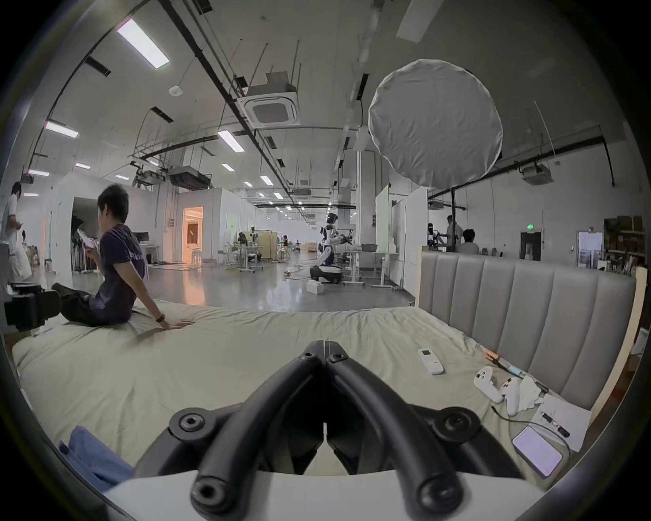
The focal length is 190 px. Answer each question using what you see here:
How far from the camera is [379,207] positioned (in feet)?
14.762

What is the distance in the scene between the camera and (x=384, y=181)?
6.017m

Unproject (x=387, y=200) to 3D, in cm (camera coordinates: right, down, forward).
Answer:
(132.5, -129.2, 386.9)

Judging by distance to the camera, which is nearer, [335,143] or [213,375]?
[213,375]

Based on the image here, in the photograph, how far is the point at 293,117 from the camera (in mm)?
2987

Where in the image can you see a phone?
(538,455)

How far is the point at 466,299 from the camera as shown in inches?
26.78

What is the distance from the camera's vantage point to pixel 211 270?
536.7 centimetres

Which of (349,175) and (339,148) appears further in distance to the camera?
(349,175)

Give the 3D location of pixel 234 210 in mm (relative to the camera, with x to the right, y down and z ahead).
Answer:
(-3775, -2079, 7209)

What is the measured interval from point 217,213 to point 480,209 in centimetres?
1078.1

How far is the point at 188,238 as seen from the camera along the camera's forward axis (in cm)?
647.8

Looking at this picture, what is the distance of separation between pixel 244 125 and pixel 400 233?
4.277 metres

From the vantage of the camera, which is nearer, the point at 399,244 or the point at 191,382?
the point at 191,382

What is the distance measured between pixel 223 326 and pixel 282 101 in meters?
3.435

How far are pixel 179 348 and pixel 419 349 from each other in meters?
0.884

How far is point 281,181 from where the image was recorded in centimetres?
749.6

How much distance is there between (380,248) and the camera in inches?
163.83
